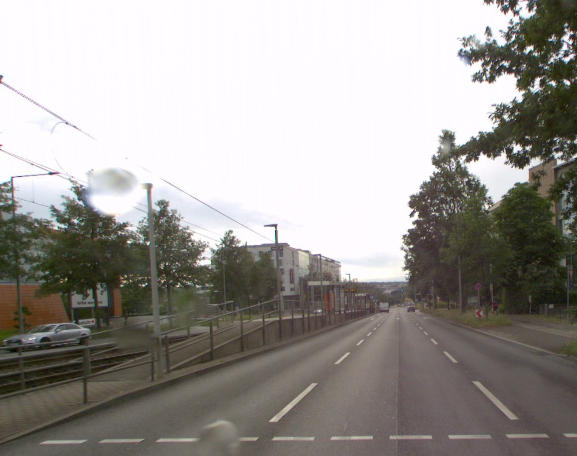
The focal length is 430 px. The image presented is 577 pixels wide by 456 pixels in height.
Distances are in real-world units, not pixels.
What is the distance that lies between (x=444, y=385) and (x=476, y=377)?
4.17ft

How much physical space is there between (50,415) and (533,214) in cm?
4280

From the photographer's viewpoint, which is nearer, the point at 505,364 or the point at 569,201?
the point at 505,364

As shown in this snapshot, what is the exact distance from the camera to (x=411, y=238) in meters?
37.8

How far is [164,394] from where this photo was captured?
26.8 feet

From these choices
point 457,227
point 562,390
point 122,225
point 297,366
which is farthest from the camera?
point 122,225

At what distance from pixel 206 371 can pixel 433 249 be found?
3002cm

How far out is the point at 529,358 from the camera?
10635 mm

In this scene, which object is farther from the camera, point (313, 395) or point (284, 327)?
point (284, 327)

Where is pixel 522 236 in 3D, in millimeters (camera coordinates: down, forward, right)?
(445, 39083, 23008)

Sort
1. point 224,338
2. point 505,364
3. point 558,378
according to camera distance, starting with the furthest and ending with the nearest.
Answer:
point 224,338
point 505,364
point 558,378

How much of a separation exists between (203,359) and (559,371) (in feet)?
30.0

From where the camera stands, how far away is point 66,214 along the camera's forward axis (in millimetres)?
41143

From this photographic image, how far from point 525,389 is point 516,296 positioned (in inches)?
1502

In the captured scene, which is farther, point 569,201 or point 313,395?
point 569,201

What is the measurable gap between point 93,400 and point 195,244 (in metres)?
45.8

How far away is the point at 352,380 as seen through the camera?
8.61 m

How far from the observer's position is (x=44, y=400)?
26.3ft

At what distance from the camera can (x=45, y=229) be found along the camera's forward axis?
3269 cm

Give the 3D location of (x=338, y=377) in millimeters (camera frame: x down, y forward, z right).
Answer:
(3187, 9052, 1061)

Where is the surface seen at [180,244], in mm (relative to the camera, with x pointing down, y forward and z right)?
(2078, 51251, -11283)

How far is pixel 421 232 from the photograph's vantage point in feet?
124

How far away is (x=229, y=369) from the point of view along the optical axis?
11.4 meters
